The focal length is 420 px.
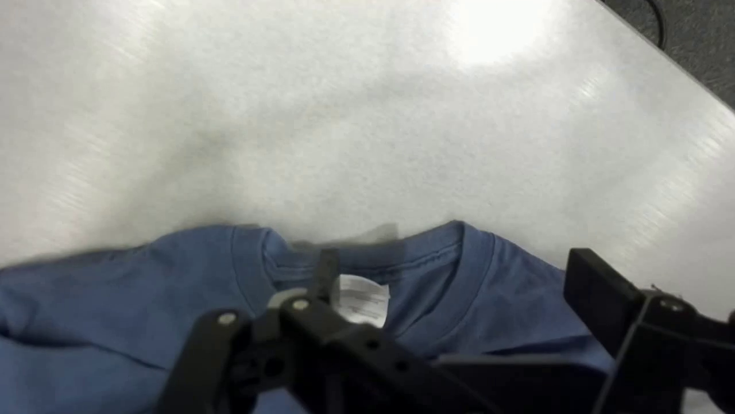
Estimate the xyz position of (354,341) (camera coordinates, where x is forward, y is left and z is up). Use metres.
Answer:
(0.093, 0.003, -0.029)

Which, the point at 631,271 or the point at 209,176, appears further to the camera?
the point at 631,271

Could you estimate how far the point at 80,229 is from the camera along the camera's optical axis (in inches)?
9.15

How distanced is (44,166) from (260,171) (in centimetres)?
11.0

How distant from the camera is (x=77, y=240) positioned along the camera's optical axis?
0.234 metres

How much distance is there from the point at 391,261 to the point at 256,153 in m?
0.102

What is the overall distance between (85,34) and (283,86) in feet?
0.321

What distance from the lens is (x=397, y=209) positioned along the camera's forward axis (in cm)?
25.5

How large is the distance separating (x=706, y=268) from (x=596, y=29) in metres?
0.190

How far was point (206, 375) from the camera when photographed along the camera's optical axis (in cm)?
8.9

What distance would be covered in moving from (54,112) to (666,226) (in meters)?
0.373

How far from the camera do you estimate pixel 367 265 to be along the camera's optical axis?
0.255 metres

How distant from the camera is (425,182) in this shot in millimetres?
253

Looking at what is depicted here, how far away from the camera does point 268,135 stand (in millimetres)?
233

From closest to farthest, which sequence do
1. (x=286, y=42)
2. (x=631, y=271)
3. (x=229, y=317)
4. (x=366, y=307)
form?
1. (x=229, y=317)
2. (x=286, y=42)
3. (x=366, y=307)
4. (x=631, y=271)

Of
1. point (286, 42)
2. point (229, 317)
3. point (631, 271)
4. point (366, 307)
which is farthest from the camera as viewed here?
point (631, 271)

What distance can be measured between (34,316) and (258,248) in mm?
123

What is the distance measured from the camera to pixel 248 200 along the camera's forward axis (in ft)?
0.793

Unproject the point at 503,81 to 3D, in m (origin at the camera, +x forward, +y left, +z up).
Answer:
(0.242, -0.077, 0.073)

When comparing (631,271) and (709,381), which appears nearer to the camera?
(709,381)

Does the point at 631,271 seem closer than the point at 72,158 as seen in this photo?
No

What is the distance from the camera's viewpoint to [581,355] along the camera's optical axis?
285 mm

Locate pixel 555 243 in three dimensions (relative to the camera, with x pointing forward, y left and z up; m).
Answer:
(0.276, -0.122, -0.023)
